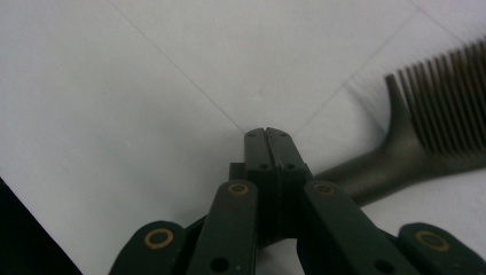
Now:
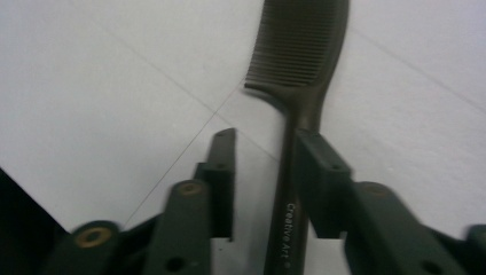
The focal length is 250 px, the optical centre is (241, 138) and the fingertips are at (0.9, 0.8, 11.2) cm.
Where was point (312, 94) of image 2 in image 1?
[411, 157]
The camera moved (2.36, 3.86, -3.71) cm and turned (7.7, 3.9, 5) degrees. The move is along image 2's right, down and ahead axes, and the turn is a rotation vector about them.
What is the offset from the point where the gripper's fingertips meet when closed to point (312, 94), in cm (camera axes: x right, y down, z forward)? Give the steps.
Match in image 1: (411, 157)
Lens distortion: small
Corrected for the turn = (411, 157) rotated by (-7.7, -3.9, -5) degrees = (392, 176)
Shift in y = 176 - 94 = 82 px
Pixels from centre = 176 - 138 = 38 px
Depth = (focal length * move down - pixels from centre * move ahead) / shift = (250 * 3.86 - 38 * (-3.71)) / 82 = (965 - (-140.98)) / 82 = 1105.98 / 82 = 13.5 cm
Right of the camera = (x - centre x) * depth / focal length = (312 - 241) * 13.5 / 250 = 3.8 cm
Down from the camera = (y - centre y) * depth / focal length = (94 - 138) * 13.5 / 250 = -2.4 cm
Offset = (right, down, depth) - fingertips = (3.8, -2.4, 13.5) - (0.9, 0.8, 11.2) = (2.9, -3.2, 2.3) cm
Between the fingers? no
